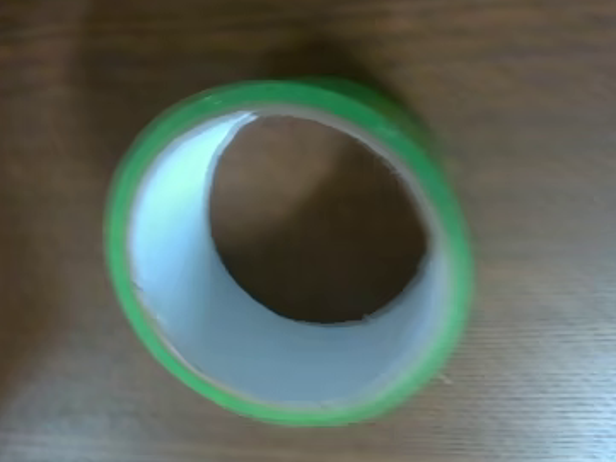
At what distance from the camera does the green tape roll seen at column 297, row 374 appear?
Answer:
Around 6.6 in
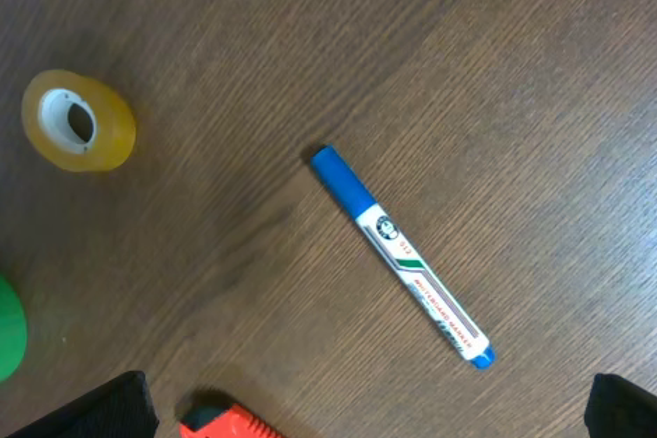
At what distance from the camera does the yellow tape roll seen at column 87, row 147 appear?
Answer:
Around 9.8 in
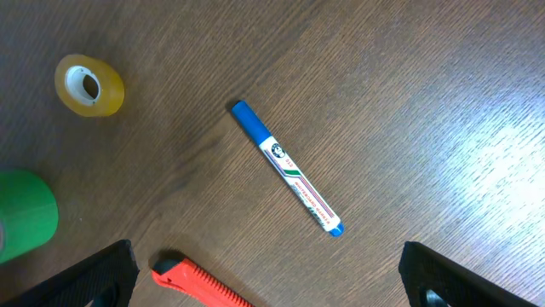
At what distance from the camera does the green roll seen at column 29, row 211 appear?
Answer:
Around 10.4 in
